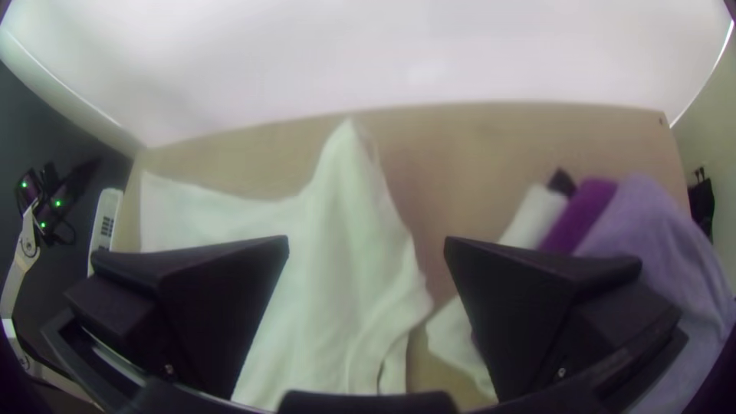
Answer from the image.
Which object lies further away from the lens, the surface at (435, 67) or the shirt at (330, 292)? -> surface at (435, 67)
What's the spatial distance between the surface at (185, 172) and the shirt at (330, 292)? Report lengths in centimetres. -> 39.4
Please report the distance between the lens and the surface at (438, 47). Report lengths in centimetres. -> 34.6
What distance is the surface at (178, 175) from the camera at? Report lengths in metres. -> 0.437
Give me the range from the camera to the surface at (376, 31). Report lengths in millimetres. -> 339
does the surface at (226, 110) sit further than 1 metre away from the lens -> no
